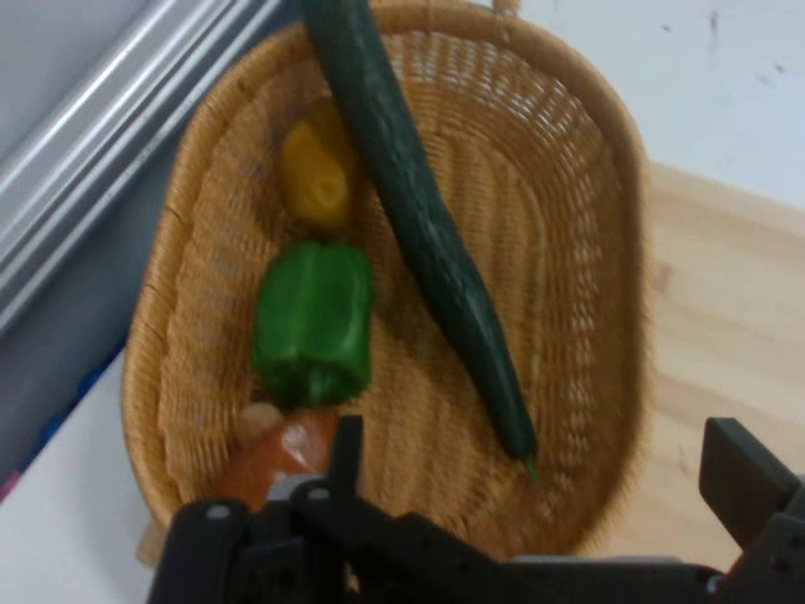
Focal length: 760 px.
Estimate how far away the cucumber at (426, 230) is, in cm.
43.2
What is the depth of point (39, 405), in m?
0.727
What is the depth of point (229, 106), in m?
0.457
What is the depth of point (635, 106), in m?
0.534
